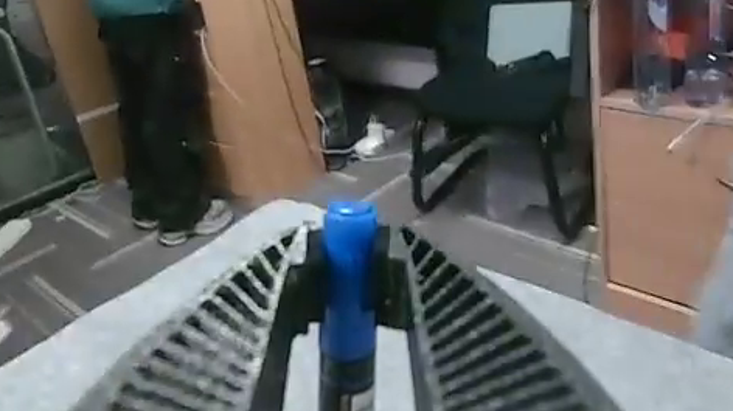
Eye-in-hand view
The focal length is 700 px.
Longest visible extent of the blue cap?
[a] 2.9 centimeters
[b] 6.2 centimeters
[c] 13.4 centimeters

a

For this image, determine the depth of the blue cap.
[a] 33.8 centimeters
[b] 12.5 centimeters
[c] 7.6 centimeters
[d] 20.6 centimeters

b

